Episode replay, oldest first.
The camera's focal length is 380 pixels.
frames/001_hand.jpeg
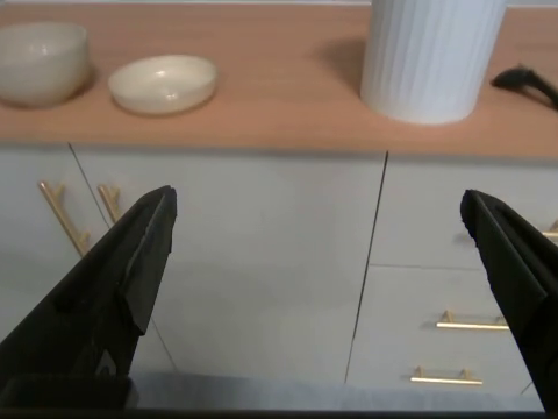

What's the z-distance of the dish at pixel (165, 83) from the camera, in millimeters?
approximately 507 mm
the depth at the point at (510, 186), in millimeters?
approximately 449 mm
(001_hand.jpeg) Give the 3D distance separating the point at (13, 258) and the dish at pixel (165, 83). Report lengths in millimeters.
approximately 436 mm
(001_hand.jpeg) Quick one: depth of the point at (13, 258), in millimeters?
approximately 678 mm
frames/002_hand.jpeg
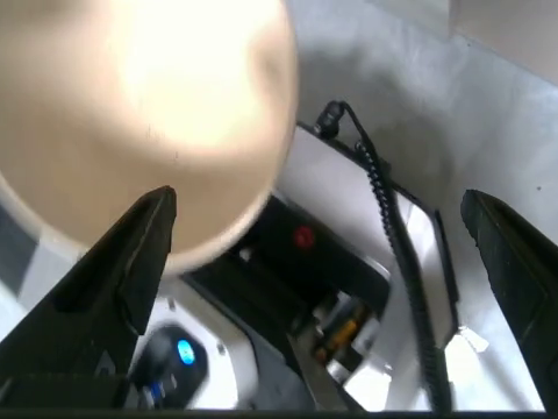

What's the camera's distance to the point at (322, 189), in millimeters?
approximately 498 mm
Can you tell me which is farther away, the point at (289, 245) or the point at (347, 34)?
the point at (347, 34)
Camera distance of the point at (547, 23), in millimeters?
approximately 472 mm
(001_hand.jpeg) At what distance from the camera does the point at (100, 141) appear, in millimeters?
approximately 433 mm
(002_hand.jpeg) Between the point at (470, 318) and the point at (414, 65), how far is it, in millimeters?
approximately 463 mm
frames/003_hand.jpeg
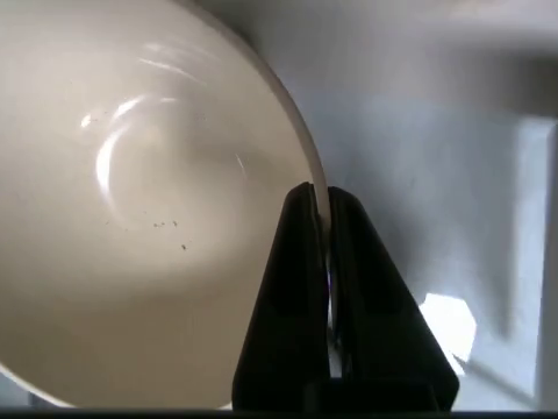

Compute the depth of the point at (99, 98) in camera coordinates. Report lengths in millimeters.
approximately 175 mm
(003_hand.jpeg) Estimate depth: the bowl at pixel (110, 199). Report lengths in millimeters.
approximately 193 mm
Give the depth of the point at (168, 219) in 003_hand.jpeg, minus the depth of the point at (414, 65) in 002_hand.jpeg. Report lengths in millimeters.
-456 mm
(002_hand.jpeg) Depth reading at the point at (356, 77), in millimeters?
approximately 691 mm
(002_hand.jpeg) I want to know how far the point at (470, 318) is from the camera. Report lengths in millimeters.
approximately 683 mm
